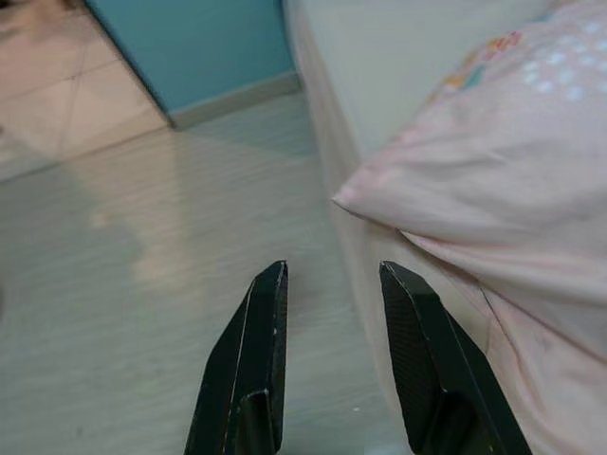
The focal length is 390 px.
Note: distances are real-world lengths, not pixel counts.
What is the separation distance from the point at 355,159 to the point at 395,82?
0.117 meters

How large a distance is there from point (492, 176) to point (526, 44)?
9.2cm

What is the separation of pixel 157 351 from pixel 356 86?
71.9 centimetres

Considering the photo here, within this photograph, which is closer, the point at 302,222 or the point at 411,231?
the point at 411,231

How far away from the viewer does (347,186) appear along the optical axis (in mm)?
289

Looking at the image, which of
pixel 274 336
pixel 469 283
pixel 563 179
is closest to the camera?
pixel 274 336

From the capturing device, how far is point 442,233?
256 mm

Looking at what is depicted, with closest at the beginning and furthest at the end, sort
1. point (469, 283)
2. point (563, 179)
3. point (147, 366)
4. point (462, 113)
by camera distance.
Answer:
point (563, 179) < point (462, 113) < point (469, 283) < point (147, 366)

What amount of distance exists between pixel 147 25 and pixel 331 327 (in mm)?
849

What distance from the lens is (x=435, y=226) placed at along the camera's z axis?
0.838ft

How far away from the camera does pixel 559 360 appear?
0.266 meters

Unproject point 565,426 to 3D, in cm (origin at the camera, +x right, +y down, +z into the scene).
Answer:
(16.9, 12.9, 24.9)

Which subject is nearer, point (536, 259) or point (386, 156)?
point (536, 259)

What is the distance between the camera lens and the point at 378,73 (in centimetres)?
48.4

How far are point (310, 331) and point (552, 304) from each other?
1.991 ft

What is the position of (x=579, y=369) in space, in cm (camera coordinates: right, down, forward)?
(18.7, 9.7, 26.0)

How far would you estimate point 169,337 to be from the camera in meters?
0.880

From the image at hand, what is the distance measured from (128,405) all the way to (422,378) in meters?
0.932

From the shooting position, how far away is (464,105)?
0.251 m

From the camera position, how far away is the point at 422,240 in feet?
0.897

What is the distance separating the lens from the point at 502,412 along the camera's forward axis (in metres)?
0.065

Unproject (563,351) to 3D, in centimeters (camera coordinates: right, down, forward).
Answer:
(18.1, 8.7, 26.7)

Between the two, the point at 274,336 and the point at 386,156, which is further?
the point at 386,156
